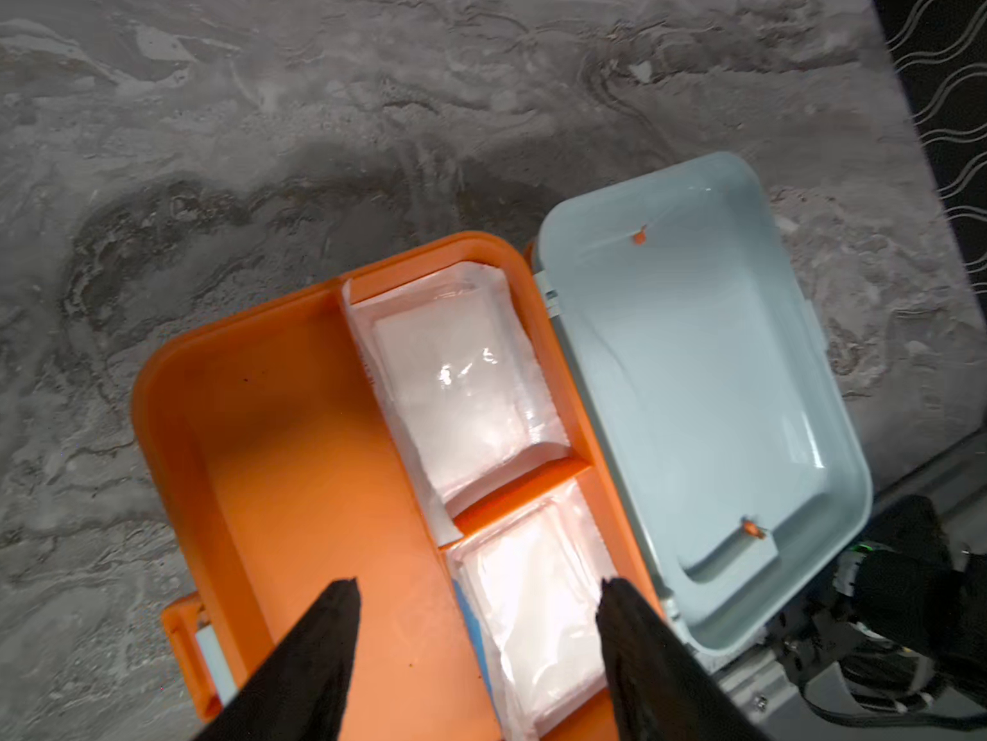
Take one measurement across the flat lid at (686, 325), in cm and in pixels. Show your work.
Real span ~ 22.2 cm
Edges: (629, 179), (793, 597)
Span in the image = sqrt((793 - 629)**2 + (597 - 179)**2) = 449 px
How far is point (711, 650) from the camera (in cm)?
20.9
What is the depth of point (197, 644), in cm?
15.3
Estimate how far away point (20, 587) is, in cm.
23.9
